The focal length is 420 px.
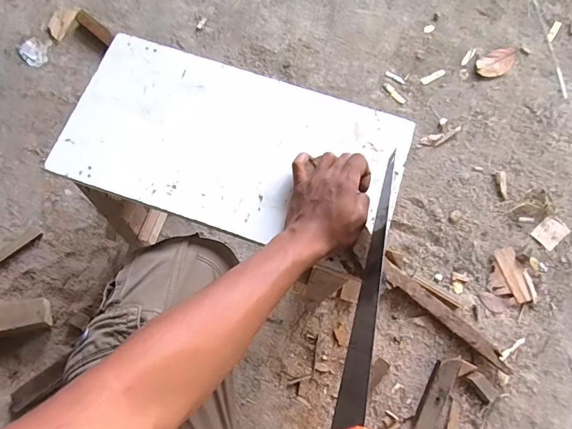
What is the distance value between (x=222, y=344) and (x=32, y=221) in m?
0.577

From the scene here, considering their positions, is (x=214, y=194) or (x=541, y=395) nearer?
(x=214, y=194)

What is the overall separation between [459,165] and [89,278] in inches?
28.24

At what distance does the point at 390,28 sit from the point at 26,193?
2.675 feet

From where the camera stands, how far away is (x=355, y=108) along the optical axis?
567 millimetres

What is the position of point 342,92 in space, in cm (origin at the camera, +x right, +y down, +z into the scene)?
(11.6, -25.2, 88.7)

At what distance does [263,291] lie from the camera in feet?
1.218

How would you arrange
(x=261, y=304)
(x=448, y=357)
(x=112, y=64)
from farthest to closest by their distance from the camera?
(x=448, y=357) > (x=112, y=64) > (x=261, y=304)

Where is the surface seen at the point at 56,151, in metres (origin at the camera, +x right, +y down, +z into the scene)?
(-0.285, -0.078, 0.514)

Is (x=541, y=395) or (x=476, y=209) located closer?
(x=541, y=395)

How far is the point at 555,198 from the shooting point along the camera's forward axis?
2.740 feet

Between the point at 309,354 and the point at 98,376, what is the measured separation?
499 mm

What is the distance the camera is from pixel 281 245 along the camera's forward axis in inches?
16.93

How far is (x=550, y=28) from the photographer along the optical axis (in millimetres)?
1002

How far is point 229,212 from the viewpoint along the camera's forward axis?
505 millimetres

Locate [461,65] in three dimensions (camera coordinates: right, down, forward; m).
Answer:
(0.377, -0.321, 0.941)

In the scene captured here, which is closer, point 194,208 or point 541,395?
point 194,208

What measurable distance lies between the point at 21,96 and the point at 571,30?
1197 millimetres

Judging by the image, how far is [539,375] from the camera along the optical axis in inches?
28.45

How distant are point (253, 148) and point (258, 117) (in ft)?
0.152

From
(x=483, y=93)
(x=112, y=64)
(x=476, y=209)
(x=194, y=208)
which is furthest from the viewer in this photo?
(x=483, y=93)

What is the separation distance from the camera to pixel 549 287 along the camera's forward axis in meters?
0.780

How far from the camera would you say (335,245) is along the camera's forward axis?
451 mm
